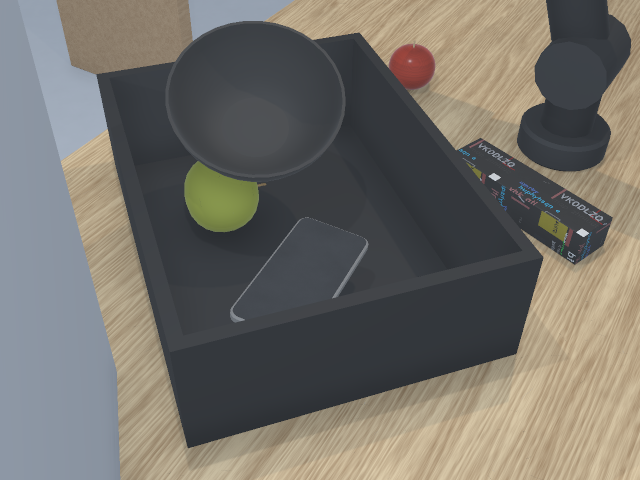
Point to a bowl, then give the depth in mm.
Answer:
(255, 100), 796 mm

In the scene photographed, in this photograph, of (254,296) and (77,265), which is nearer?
(77,265)

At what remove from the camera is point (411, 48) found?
995mm

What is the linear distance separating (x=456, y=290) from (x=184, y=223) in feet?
1.099

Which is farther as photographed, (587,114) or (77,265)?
(587,114)

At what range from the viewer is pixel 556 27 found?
82.0 cm

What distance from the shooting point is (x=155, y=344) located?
69.8 cm

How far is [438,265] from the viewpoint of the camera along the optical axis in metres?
0.773

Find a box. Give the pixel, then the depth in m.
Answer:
[539,203], 0.790 m

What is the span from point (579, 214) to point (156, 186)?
455 mm

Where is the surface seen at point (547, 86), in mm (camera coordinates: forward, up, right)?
(847, 169, 250)

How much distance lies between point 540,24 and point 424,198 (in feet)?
1.745

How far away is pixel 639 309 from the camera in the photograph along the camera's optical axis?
0.735 metres

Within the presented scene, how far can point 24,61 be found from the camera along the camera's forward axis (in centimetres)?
44.0

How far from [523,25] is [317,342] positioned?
0.774 m

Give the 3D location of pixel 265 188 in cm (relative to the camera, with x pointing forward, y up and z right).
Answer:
(86.3, 5.8, -6.1)

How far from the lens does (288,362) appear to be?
59.0 centimetres

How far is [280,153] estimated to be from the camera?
30.56 inches

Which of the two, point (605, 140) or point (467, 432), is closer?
point (467, 432)
